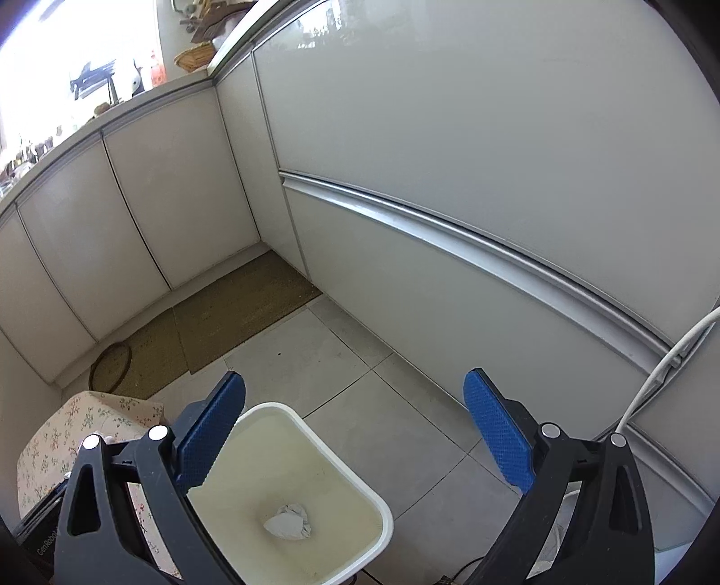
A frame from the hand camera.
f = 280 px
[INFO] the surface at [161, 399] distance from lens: 61.5cm
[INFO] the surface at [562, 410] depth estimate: 24.5cm
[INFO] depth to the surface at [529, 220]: 19.8cm
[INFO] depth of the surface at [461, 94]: 17.8cm
